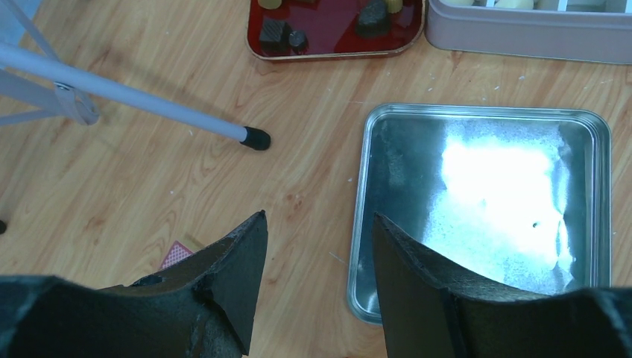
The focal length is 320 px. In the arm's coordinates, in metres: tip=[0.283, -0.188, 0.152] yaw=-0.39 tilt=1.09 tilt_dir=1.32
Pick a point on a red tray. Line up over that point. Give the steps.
Red tray: pixel (326, 18)
Where the gripper would land: (360, 230)
Gap right in the picture ≈ -0.031 m
Gap up in the picture ≈ 0.206 m
Picture right, in the arm's axes = (cos(yaw), sin(yaw)) = (cos(-0.39), sin(-0.39)) = (0.925, -0.380)
Picture up, in the arm's axes = (-sin(yaw), cos(yaw)) = (0.380, 0.925)
Move = gap right × picture right + gap up × picture up = -0.031 × (0.925, -0.380) + 0.206 × (0.380, 0.925) = (0.050, 0.202) m
Target = tip + move = (0.283, -0.188) + (0.050, 0.202) = (0.333, 0.014) m
Distance to move = √(0.050² + 0.202²) = 0.208 m
Lined up before moving (within 0.02 m)? 0.208 ≥ 0.02, so no
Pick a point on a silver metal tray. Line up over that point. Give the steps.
Silver metal tray: pixel (486, 177)
Where the gripper would land: (360, 230)
Gap right in the picture ≈ 0.104 m
Gap up in the picture ≈ 0.044 m
Picture right, in the arm's axes = (cos(yaw), sin(yaw)) = (cos(-0.39), sin(-0.39)) = (0.925, -0.380)
Picture up, in the arm's axes = (-sin(yaw), cos(yaw)) = (0.380, 0.925)
Move = gap right × picture right + gap up × picture up = 0.104 × (0.925, -0.380) + 0.044 × (0.380, 0.925) = (0.113, 0.001) m
Target = tip + move = (0.283, -0.188) + (0.113, 0.001) = (0.396, -0.187) m
Distance to move = √(0.113² + 0.001²) = 0.113 m
Lined up before moving (within 0.02 m)? 0.113 ≥ 0.02, so no
